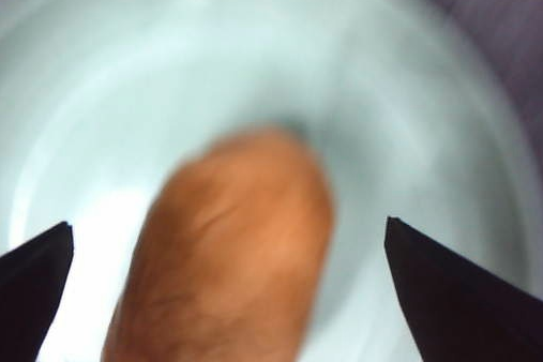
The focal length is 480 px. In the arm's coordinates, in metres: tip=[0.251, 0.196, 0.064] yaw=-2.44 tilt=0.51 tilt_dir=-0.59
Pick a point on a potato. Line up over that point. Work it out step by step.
Potato: pixel (224, 267)
Spot straight below the gripper: (233, 236)
Error right in the image: about 0.000 m
Error up in the image: about -0.004 m
Image right, in the arm's axes = (cos(yaw), sin(yaw)) = (cos(-2.44), sin(-2.44)) = (-0.764, -0.645)
Image up, in the arm's axes = (-sin(yaw), cos(yaw)) = (0.645, -0.764)
Move = error right * image right + error up * image up = 0.000 * (-0.764, -0.645) + (-0.004) * (0.645, -0.764) = (-0.003, 0.003) m
Target = tip + move = (0.251, 0.196) + (-0.003, 0.003) = (0.248, 0.199) m
Length of the move = sqrt((-0.003)^2 + 0.003^2) = 0.004 m
Lined up to begin with (within 0.02 m)? 0.004 < 0.02, so yes
